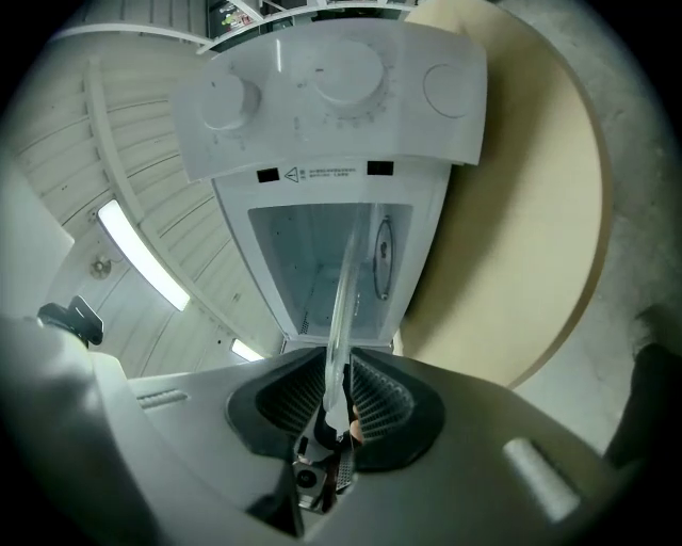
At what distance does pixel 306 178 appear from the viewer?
0.509ft

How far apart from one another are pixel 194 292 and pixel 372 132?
262.6 cm

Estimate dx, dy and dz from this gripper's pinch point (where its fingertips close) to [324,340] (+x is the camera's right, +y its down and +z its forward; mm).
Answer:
(-31, 121, 280)

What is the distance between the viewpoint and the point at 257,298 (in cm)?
375.9

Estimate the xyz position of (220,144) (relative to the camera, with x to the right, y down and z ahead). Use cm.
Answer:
(-11.6, -12.3, 11.0)

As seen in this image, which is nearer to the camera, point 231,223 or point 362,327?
point 231,223

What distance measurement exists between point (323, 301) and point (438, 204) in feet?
1.328

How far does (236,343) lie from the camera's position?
2357 millimetres

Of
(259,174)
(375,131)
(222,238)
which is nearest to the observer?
(375,131)

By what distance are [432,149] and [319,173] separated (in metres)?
0.109

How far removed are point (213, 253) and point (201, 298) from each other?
832mm

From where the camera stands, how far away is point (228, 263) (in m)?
2.731

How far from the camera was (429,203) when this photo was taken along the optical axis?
0.156m

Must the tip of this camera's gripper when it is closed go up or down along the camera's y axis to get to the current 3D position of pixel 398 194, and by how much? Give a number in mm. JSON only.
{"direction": "up", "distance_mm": 135}

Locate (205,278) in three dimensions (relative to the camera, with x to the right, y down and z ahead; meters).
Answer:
(-2.183, 0.120, 2.171)

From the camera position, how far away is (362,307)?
1.494ft

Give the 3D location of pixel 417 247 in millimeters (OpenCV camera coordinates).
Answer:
(102, -31, 199)

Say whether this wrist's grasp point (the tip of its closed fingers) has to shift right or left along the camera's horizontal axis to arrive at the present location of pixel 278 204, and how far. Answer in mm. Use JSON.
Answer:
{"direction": "left", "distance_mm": 66}

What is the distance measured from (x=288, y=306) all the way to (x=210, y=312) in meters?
2.780

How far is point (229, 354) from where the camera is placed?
2.642 metres

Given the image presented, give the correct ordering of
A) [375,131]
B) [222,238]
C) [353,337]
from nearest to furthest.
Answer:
[375,131] < [353,337] < [222,238]

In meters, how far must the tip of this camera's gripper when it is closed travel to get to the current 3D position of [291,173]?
0.169

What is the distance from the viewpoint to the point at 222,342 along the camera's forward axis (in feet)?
8.149

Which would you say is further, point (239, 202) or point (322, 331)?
point (322, 331)

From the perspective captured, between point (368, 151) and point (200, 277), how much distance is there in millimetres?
2966

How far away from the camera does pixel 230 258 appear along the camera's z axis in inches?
109.44

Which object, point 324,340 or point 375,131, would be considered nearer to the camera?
point 375,131
